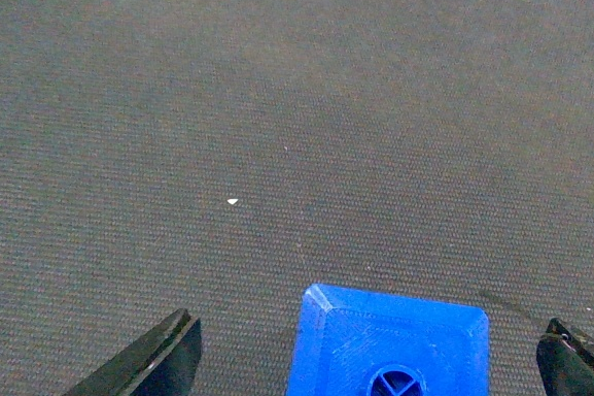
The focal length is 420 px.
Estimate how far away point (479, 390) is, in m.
0.09
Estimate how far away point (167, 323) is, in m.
0.09
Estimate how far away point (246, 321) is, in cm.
15.6
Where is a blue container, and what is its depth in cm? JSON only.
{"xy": [387, 382], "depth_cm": 8.5}
